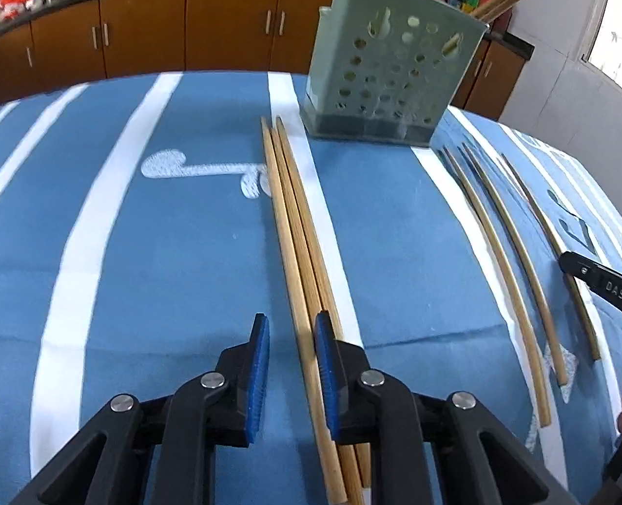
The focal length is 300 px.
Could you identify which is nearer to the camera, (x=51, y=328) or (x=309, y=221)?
(x=51, y=328)

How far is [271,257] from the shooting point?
16.0cm

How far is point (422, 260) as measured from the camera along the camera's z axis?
18.1 cm

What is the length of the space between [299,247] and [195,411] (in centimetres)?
11.1

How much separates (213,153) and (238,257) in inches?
3.86

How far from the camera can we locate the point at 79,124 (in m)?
0.205

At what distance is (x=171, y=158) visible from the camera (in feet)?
0.639

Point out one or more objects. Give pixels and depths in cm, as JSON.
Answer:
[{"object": "pale green perforated utensil holder", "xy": [394, 69], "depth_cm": 20.0}]

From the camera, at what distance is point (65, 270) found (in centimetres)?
12.5

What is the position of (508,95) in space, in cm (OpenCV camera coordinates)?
(132.6, -102.2, 147.2)

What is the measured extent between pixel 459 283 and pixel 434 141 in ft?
0.613

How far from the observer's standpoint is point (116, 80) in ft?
0.877

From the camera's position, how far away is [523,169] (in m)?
0.325

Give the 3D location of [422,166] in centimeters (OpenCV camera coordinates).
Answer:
(10.2, -7.7, 25.2)

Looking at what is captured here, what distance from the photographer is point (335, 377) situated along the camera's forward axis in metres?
0.080

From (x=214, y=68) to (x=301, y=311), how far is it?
4.422 feet

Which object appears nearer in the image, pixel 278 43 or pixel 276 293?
pixel 276 293

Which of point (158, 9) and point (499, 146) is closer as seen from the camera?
point (499, 146)
